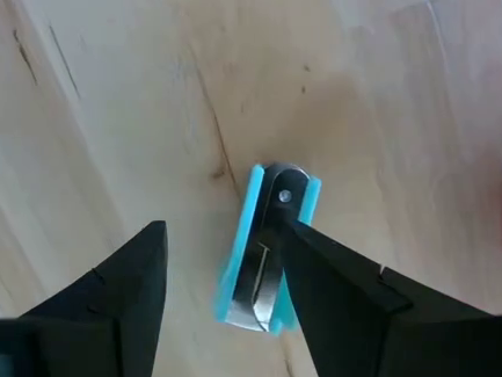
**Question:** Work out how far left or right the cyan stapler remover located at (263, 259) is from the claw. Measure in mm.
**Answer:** Right: 10 mm.

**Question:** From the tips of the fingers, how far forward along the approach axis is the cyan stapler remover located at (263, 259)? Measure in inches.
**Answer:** Roughly 0.3 in.

